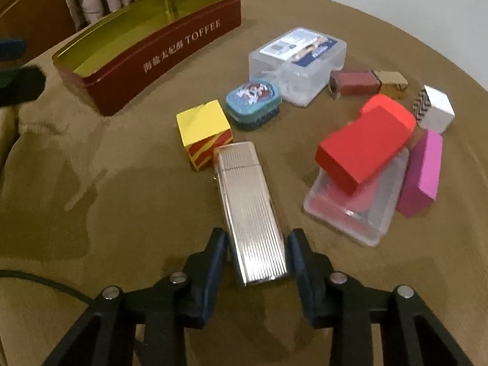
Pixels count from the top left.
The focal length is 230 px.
[request] what's the camera-frame offset from the white cube at <432, 110> to the pink block at <422, 175> (left/right, up/down, forward/back)?
[reply] 5.5 centimeters to the left, 5.8 centimeters down, 4.1 centimeters back
[request] Thinking about the white cube at <432, 110>, would the ribbed silver lighter need to go farther away from the camera or closer to the camera to end up in the same spot?
[reply] Farther
[request] Across the image, toward the ribbed silver lighter, which way does the pink block at <422, 175> need to go? Left or right?
[reply] Left
[request] Given the ribbed silver lighter, is the red block at <356, 152> left or right of it in the image?
[reply] Right
[request] Is the ribbed silver lighter less than 5 centimeters wide from edge to edge? True or false?
[reply] True
[request] Determine whether the ribbed silver lighter is down or up from the red block at <356, 152> in the image.
[reply] Down
